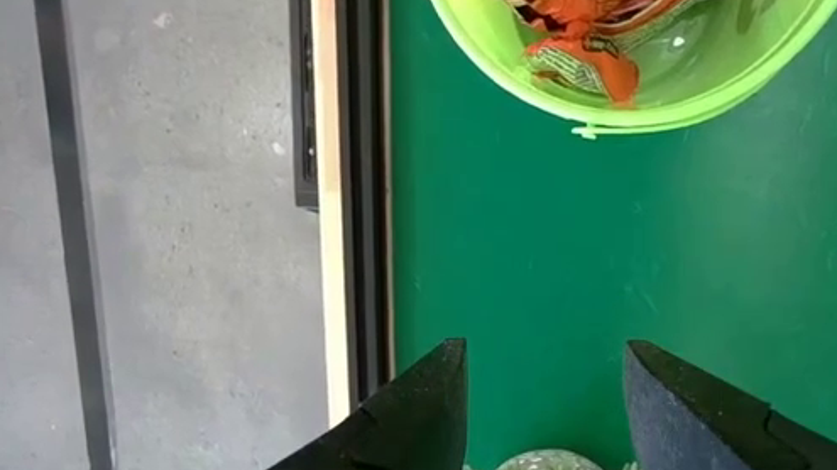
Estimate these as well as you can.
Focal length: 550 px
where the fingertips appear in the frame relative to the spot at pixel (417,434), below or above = above
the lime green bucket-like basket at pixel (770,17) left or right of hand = right
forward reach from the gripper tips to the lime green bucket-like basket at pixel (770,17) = 14 cm
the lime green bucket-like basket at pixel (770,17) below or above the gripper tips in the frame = above
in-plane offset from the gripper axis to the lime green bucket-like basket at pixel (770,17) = 10 cm right / 7 cm up
